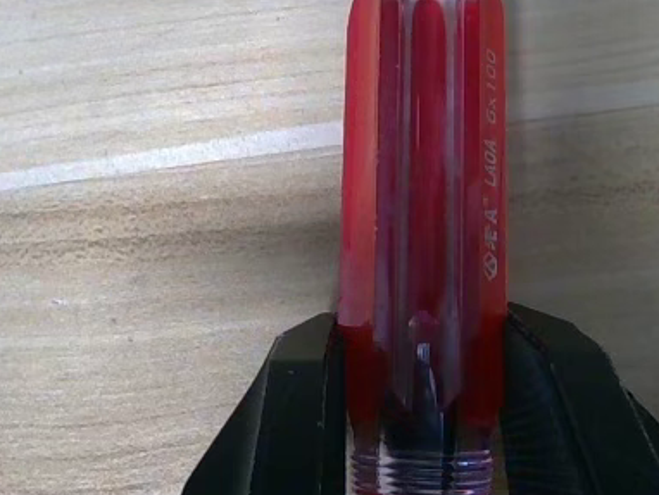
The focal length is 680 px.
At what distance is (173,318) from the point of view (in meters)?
0.113

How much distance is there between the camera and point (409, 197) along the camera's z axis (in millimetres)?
91

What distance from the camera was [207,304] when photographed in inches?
4.42

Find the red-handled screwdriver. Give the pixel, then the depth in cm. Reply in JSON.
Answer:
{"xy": [421, 271], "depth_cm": 8.8}

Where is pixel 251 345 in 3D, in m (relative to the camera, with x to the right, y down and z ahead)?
(-0.013, 0.016, 0.110)

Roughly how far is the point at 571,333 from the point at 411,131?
0.034 m

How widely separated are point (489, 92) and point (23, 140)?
8.1 cm

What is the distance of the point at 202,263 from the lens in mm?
113

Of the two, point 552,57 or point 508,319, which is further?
point 552,57

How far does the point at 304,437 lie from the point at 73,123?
78 mm

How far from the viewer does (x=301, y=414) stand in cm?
7.1

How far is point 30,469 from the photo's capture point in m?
0.111

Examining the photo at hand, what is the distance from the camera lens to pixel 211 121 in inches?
4.61

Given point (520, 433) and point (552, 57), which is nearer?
point (520, 433)

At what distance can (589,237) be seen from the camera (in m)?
0.105

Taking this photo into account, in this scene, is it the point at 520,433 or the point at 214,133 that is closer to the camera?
the point at 520,433

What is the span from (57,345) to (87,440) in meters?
0.017

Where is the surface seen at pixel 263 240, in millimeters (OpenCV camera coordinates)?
(-11, -1, 113)
